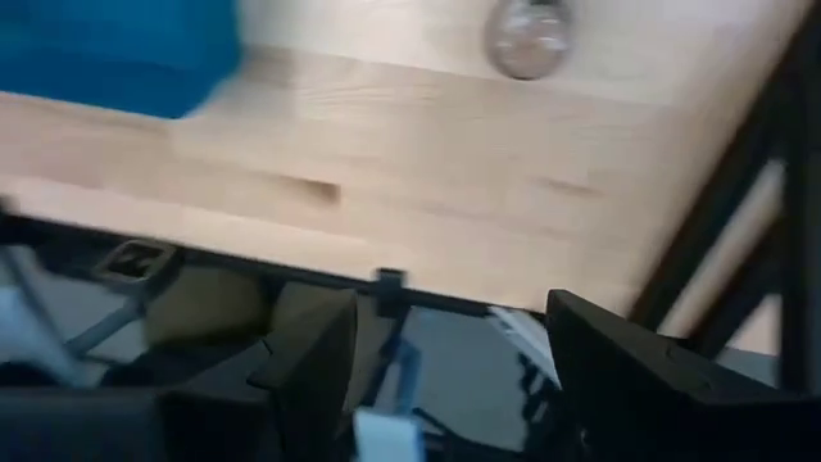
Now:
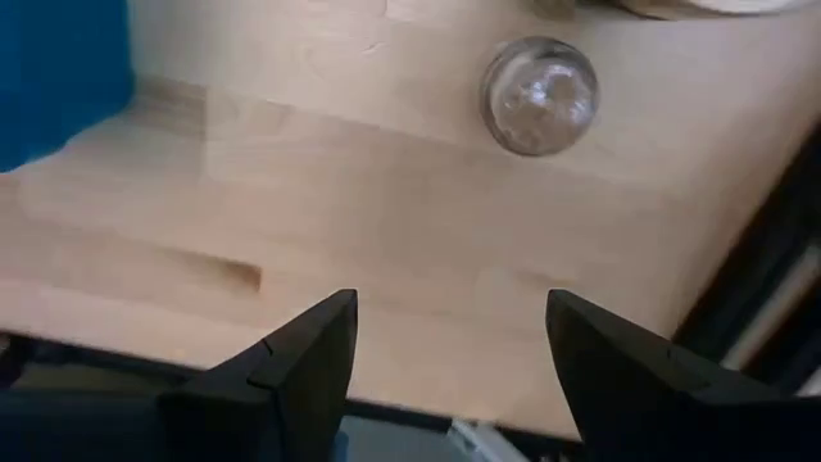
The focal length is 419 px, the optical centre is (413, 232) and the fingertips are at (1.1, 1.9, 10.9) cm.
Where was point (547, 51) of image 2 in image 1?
out of view
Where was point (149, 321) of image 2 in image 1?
[260, 231]
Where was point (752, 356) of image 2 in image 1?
[738, 247]
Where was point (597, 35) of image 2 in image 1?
out of view
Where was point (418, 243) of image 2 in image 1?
[455, 159]
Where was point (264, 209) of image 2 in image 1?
[339, 140]
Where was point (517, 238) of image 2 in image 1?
[534, 151]
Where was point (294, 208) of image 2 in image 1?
[360, 137]
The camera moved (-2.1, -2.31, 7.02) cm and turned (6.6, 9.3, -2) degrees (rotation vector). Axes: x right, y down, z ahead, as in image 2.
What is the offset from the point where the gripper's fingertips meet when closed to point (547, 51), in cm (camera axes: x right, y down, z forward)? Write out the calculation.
In image 1: out of view, so can't triangulate
Depth ≈ 14.3 cm
Right of the camera = (x − centre x) × depth ÷ focal length = (547 − 413) × 14.3 ÷ 419 = 4.6 cm
Down from the camera = (y − centre y) × depth ÷ focal length = (51 − 232) × 14.3 ÷ 419 = -6.2 cm
From the fingertips = (right, down, depth) − fingertips = (4.6, -6.2, 14.3) − (1.1, 1.9, 10.9) = (3.5, -8.1, 3.4) cm
Between the fingers? no
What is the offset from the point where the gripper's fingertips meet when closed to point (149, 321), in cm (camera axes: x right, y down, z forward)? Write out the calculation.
In image 1: (260, 231)
Lens distortion: small
With the camera's turn undone = (260, 231) rotated by (-6.6, -9.3, 2) degrees = (175, 274)
Shift in y = 274 − 321 = -47 px
Pixels from centre = 274 − 232 = 42 px
Depth = (focal length × move down − pixels from centre × move ahead) ÷ shift = (419 × (-2.31) − 42 × 7.02) ÷ (-47) = (-967.89 − 294.84) ÷ (-47) = -1262.73 ÷ (-47) = 26.9 cm
Right of the camera ≈ -17.2 cm
Down from the camera ≈ 5.7 cm
From the fingertips = (right, down, depth) − fingertips = (-17.2, 5.7, 26.9) − (1.1, 1.9, 10.9) = (-18.3, 3.8, 16.0) cm
Between the fingers? no
